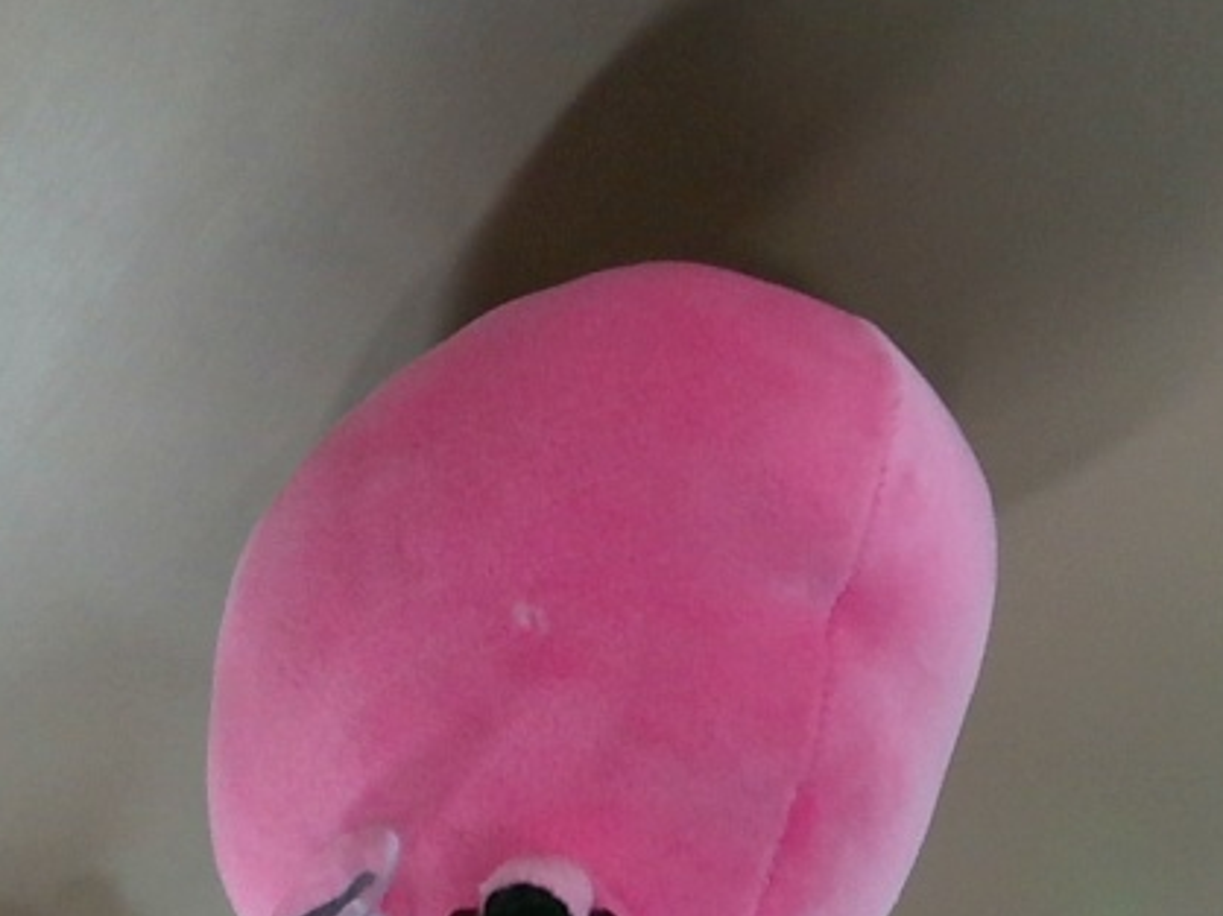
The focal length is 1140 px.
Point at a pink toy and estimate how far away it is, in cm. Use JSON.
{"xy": [610, 624], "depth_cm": 17.1}
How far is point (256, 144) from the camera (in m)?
0.250
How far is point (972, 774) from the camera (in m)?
0.407
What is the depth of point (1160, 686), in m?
0.365
